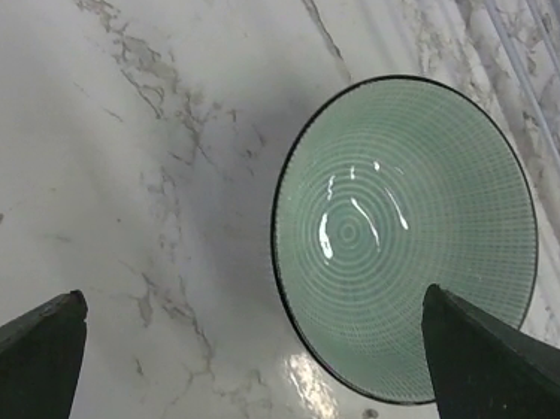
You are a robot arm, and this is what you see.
Would translating the gripper in the image's +x direction increase its horizontal distance from the green bowl at (402, 199)? True or false?
false

Would a 20 centimetres advance along the gripper axis move the fingertips beyond the level of the green bowl at (402, 199)? True or false?
true

